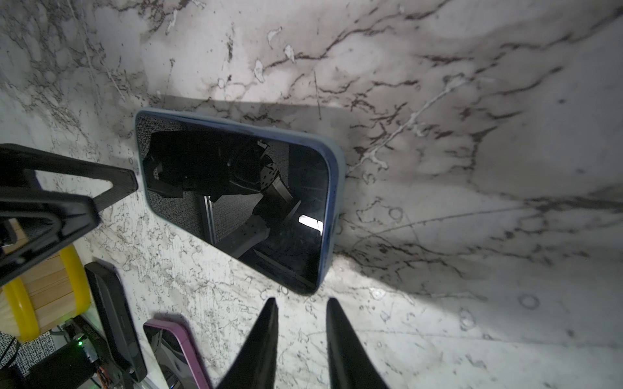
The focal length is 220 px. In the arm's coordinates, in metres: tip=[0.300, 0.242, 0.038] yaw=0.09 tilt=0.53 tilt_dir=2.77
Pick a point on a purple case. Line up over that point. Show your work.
Purple case: at (176, 328)
Where the gripper would land: (309, 296)
Gap right in the image ≈ -0.141 m
Gap up in the image ≈ -0.093 m
Image right, in the arm's axes = (cos(yaw), sin(yaw)) = (cos(0.09), sin(0.09)) = (0.996, 0.090)
Image up, in the arm's axes = (-sin(yaw), cos(yaw)) = (-0.090, 0.996)
Move = gap right × image right + gap up × image up = -0.141 × (0.996, 0.090) + (-0.093) × (-0.090, 0.996) = (-0.132, -0.105) m
New position = tip + move = (0.300, 0.242) + (-0.132, -0.105) = (0.168, 0.137) m
Distance to move = √((-0.132)² + (-0.105)²) = 0.169 m
Lined up before the move (within 0.02 m)? 0.169 ≥ 0.02, so no
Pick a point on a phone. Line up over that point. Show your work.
Phone: at (174, 350)
Where the gripper would land: (309, 296)
Gap right in the image ≈ -0.146 m
Gap up in the image ≈ -0.117 m
Image right, in the arm's axes = (cos(yaw), sin(yaw)) = (cos(0.09), sin(0.09)) = (0.996, 0.090)
Image up, in the arm's axes = (-sin(yaw), cos(yaw)) = (-0.090, 0.996)
Move = gap right × image right + gap up × image up = -0.146 × (0.996, 0.090) + (-0.117) × (-0.090, 0.996) = (-0.135, -0.130) m
New position = tip + move = (0.300, 0.242) + (-0.135, -0.130) = (0.165, 0.112) m
Distance to move = √((-0.135)² + (-0.130)²) = 0.187 m
Lined up before the move (within 0.02 m)? 0.187 ≥ 0.02, so no
